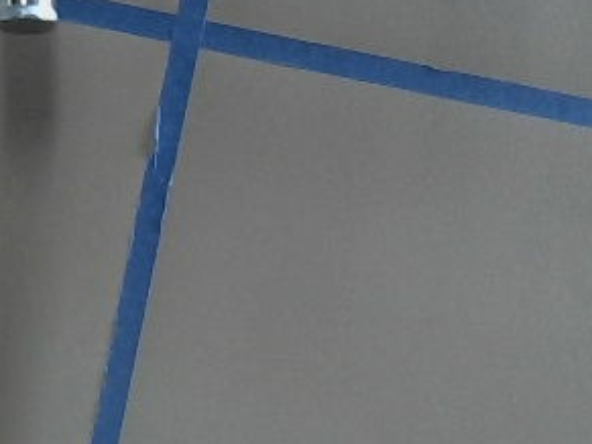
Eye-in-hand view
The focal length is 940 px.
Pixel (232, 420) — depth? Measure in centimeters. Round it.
34

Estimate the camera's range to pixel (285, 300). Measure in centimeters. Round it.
34

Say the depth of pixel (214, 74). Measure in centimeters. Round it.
33

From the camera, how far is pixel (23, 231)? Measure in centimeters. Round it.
32

